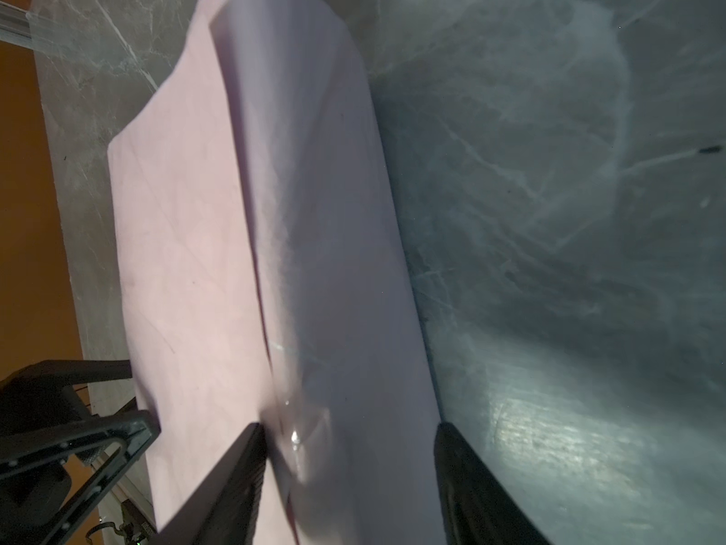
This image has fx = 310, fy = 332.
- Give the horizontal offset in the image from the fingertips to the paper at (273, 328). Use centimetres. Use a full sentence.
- The left/right displacement of the paper at (273, 328) relative to the tool tip is 2.0 centimetres left.
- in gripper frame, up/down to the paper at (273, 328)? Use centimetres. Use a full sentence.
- In the tool frame, the up-or-down offset from the tool line to the paper at (273, 328) is 3.6 centimetres up.
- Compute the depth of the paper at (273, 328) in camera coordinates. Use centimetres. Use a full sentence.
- Relative to the camera, the paper at (273, 328) sits at a depth of 8.2 centimetres.
